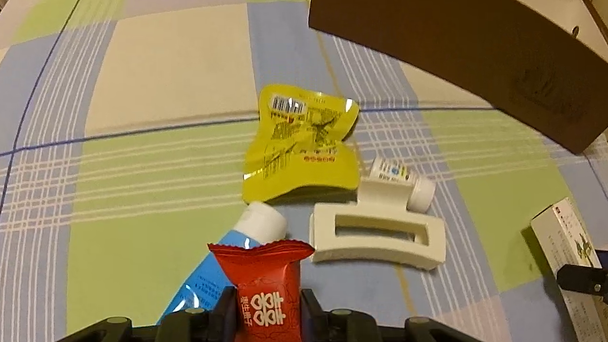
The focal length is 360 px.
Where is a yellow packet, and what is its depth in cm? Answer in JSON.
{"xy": [298, 148], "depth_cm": 24.5}
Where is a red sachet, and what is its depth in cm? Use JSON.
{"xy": [264, 273], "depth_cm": 14.3}
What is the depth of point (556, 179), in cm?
27.0
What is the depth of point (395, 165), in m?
0.23
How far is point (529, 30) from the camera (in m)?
0.22
